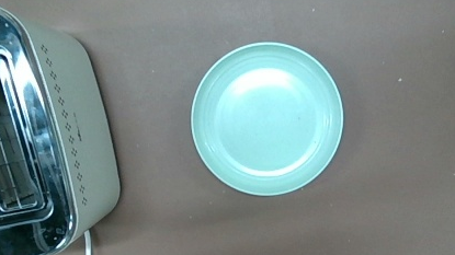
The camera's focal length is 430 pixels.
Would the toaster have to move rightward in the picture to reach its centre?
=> Yes
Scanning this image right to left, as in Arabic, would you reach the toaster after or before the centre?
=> After
